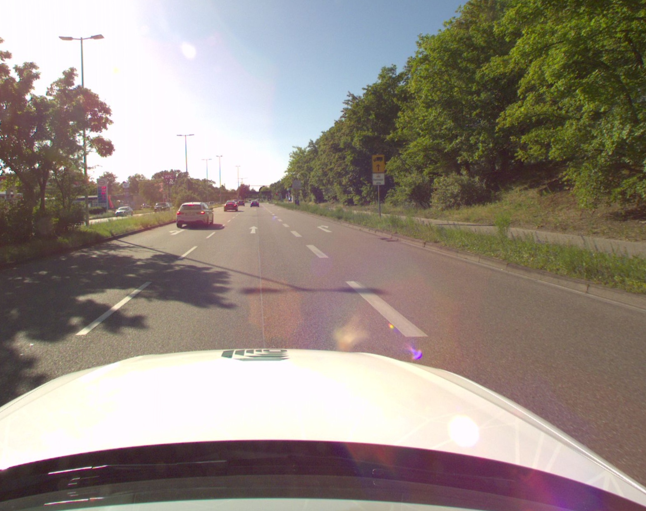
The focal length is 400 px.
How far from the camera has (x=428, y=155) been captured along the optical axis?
1168 inches

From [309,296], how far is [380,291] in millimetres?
1259

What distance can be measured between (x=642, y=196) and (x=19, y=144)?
19.6 metres

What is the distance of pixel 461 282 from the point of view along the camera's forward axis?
25.7ft

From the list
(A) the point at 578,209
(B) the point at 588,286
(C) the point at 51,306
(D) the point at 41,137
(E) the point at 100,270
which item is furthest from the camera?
(A) the point at 578,209

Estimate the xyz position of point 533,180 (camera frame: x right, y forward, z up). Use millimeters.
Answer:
(10055, 21519, 3750)

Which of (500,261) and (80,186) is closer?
(500,261)

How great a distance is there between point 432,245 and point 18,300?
417 inches

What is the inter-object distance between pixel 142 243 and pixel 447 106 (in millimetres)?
17193

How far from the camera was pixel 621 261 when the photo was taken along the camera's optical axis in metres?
7.33

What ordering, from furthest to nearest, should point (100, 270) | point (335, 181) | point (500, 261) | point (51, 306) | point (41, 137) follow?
point (335, 181), point (41, 137), point (500, 261), point (100, 270), point (51, 306)

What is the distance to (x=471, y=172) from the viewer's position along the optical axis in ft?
78.1

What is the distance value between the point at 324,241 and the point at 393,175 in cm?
1870

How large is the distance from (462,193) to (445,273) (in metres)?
15.4

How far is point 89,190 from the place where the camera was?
54.7 feet

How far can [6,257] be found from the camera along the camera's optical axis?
28.9 feet

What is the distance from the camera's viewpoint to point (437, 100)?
22.4m

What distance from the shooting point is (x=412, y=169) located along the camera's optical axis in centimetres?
2732

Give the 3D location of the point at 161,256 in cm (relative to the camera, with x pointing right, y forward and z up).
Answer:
(-455, 1080, -7)

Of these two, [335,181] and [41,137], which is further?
[335,181]

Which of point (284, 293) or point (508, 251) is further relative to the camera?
point (508, 251)

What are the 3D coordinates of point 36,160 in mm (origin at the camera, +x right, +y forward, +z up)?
(-9491, 11598, 3016)

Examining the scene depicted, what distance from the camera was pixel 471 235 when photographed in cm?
1273
